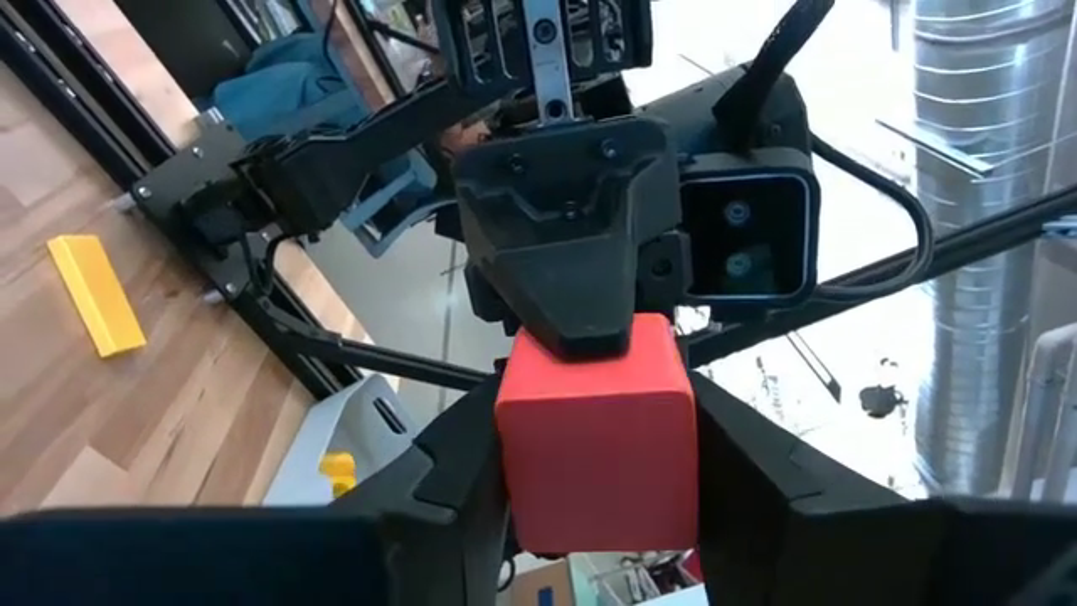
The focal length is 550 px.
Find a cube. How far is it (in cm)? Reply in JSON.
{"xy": [599, 441], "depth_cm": 8.5}
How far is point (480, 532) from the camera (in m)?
0.071
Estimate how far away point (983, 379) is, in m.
2.698
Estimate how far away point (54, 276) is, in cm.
38.3
